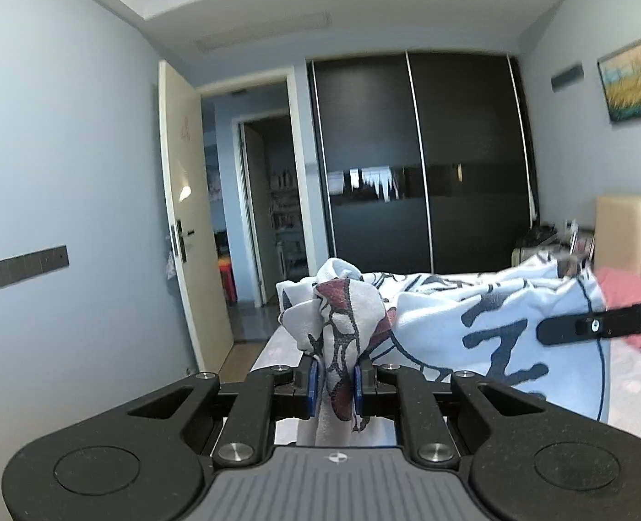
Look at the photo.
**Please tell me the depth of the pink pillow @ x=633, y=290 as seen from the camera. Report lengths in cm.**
99.6 cm.

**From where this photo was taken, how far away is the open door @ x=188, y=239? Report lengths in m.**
2.119 m.

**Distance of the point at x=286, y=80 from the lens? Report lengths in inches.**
95.2 in.

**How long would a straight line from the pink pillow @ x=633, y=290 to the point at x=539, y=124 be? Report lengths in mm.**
1766 mm.

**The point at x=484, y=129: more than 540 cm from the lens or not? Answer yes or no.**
No.

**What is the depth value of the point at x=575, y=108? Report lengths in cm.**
165.8 cm.

